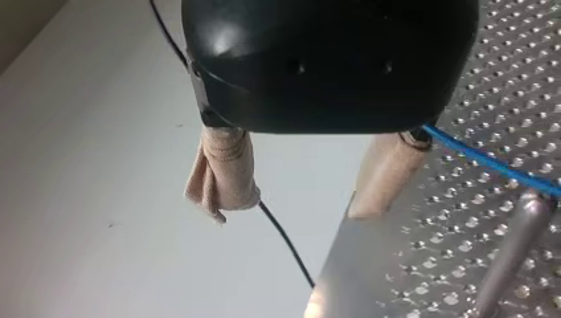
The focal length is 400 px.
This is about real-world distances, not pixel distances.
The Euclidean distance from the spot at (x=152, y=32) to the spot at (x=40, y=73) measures 56.5 centimetres.
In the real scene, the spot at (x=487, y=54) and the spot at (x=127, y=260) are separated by 110.2 centimetres, point to point.
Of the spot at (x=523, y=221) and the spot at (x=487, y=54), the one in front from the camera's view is the spot at (x=523, y=221).
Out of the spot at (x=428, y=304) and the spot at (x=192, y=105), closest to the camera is the spot at (x=428, y=304).
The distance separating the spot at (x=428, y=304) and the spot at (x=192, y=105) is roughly 131.0 centimetres.
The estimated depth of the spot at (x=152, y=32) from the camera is 179.4 centimetres.
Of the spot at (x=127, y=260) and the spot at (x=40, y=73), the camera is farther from the spot at (x=40, y=73).
